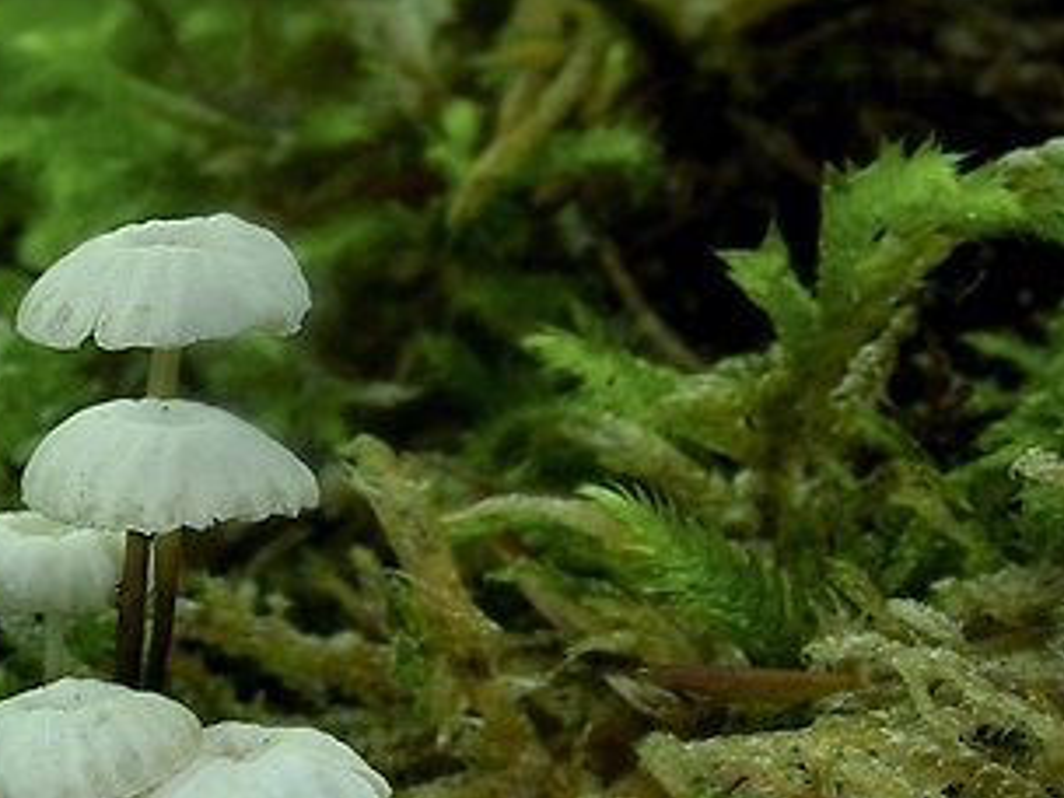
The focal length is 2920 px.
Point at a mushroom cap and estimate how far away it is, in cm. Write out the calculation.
Position in the image: (166, 285)
Edges: (19, 306), (302, 271)
Apparent size = √((302 − 19)² + (306 − 271)²) = 285 px
Physical size ≈ 1.1 cm
Depth = focal length × physical size / apparent size = 2920 × 1.1 / 285 = 11.3 cm
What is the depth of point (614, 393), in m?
0.144
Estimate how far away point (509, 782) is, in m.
0.131
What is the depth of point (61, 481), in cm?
11.2
